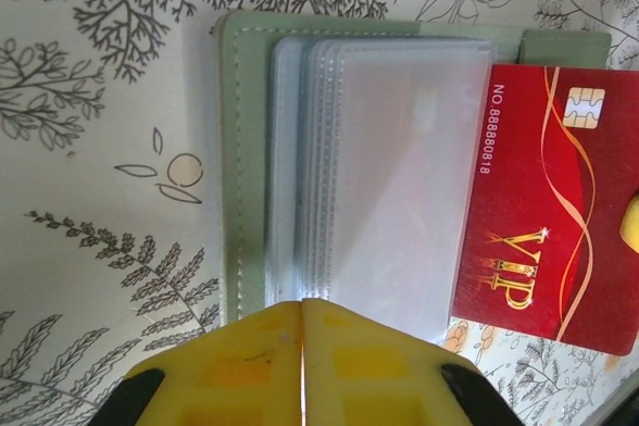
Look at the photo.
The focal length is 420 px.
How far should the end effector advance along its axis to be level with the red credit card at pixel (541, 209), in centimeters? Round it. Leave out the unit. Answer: 3
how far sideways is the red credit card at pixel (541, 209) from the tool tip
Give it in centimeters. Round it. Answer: right by 7
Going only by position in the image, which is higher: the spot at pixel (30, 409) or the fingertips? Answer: the fingertips
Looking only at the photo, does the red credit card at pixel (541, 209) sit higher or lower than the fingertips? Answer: higher
